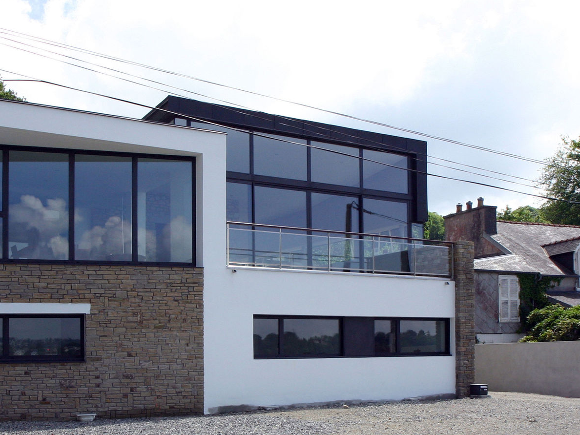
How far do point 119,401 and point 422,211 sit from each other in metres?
10.2

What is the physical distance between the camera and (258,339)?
13636 millimetres

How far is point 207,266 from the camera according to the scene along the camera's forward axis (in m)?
12.9

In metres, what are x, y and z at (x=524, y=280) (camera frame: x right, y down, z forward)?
(9.17, 2.48, 26.15)

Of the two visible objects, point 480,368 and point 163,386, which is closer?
point 163,386

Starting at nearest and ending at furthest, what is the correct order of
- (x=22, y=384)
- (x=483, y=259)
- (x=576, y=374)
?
(x=22, y=384), (x=576, y=374), (x=483, y=259)

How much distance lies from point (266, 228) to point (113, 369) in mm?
4496

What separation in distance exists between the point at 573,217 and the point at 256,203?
128 ft

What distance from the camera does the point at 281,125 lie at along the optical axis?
53.5 ft

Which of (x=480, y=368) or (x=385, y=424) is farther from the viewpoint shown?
(x=480, y=368)

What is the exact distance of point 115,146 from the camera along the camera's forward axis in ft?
40.5

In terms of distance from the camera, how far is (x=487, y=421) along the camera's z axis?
1217 centimetres

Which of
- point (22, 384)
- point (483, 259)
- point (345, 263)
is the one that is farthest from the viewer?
point (483, 259)

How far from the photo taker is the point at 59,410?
11404 millimetres

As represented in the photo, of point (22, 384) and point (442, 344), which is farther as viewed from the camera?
point (442, 344)

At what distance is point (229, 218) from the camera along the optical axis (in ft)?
49.2

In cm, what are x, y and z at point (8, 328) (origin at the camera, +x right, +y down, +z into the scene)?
(-508, 200, 1137)

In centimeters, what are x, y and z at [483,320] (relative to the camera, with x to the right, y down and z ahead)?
(737, 393, 2539)

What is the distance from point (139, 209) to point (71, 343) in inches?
112

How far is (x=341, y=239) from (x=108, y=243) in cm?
553

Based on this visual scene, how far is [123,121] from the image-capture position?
12.2 m

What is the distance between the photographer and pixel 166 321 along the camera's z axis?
12438 millimetres

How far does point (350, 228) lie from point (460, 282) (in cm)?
305
